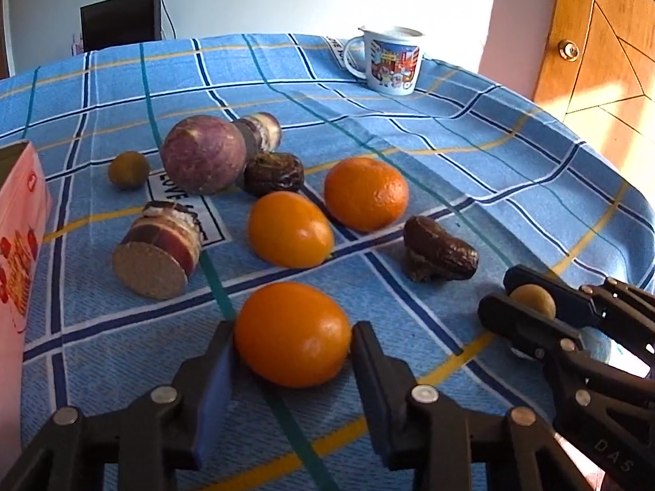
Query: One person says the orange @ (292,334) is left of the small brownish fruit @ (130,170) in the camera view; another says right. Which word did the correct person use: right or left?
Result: Right.
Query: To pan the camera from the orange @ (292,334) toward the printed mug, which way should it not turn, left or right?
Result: Left.
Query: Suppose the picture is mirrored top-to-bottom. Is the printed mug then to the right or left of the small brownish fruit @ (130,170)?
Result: Right.
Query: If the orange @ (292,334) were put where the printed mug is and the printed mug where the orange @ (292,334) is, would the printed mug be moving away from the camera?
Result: No.
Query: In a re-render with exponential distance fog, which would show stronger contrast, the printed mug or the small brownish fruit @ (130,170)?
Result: The small brownish fruit.
